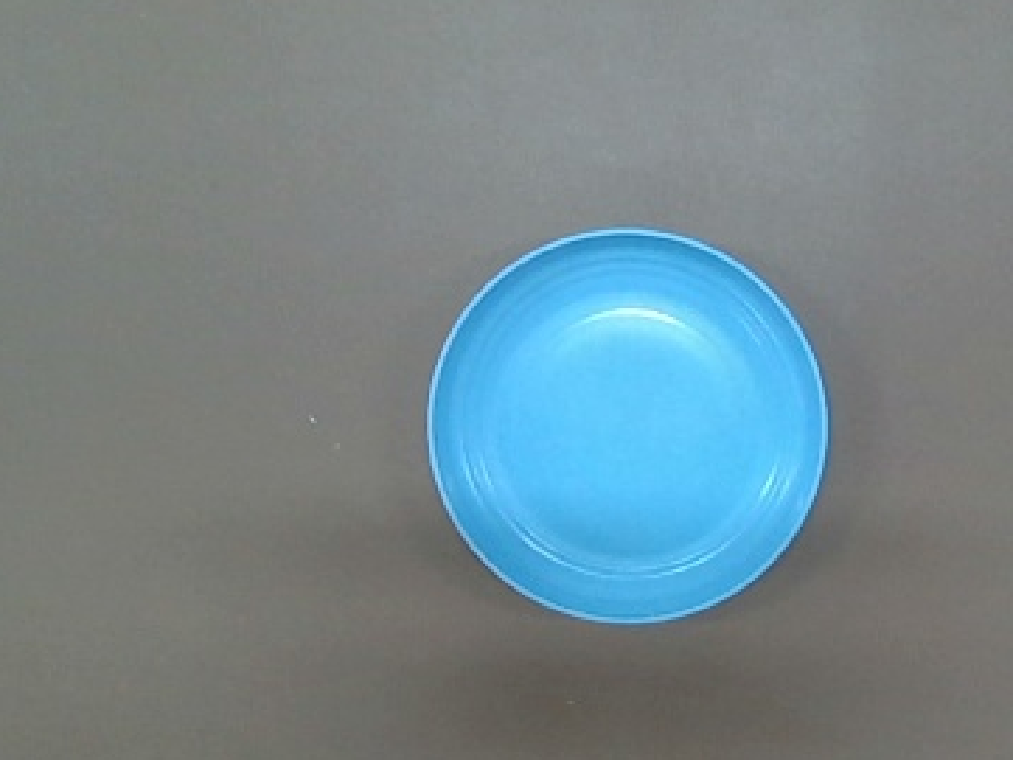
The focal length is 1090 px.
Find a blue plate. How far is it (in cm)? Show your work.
Pixel: (627, 394)
Edges: (427, 426), (826, 426)
Size in pixels = 826 - 427 = 399 px
Actual size ~ 19.7 cm
Distance = focal length * actual size / size in pixels = 1090 * 19.7 / 399 = 53.8 cm
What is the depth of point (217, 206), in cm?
53.9
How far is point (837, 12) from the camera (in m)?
0.53
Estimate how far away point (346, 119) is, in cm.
53.2
